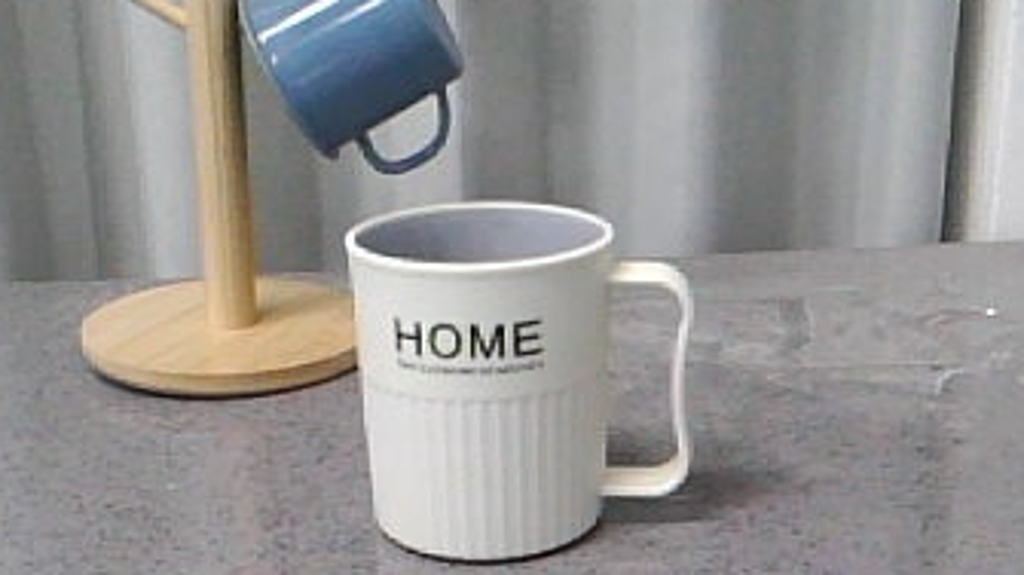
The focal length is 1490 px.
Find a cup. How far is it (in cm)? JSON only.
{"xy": [481, 298], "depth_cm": 40.9}
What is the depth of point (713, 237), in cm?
79.6
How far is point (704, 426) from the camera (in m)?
0.553
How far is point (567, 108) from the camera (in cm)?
76.2
